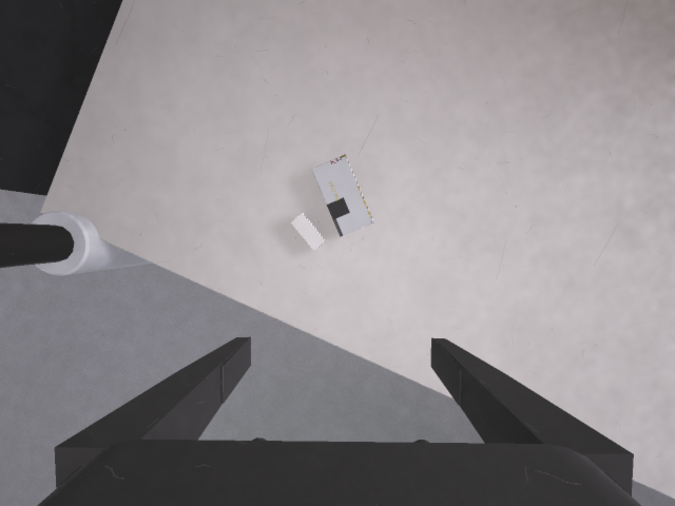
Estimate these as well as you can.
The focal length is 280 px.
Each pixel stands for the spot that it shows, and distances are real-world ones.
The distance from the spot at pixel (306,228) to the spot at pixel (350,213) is 2.5 inches.
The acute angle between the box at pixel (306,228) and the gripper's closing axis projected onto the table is 51 deg.
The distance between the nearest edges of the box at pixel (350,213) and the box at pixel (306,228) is 0.8 inches.
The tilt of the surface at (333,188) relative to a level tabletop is 0 deg.
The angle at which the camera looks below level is 87 deg.
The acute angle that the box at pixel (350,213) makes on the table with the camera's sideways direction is 67 deg.
